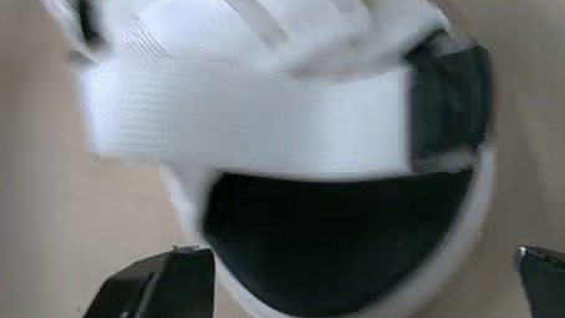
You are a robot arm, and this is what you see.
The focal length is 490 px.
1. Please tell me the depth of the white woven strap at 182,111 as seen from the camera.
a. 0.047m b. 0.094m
b.
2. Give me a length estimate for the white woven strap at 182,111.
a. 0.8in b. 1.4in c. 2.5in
c.
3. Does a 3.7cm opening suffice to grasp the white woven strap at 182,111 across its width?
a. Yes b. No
a.
